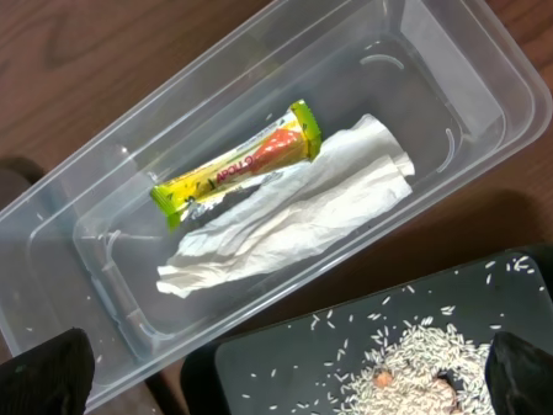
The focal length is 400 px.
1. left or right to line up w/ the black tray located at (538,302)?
right
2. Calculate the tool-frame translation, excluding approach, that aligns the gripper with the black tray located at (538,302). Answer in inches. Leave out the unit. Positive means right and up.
6.7, -3.6
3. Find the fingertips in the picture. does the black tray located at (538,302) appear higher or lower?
higher
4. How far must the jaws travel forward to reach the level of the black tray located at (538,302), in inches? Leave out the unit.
5.9
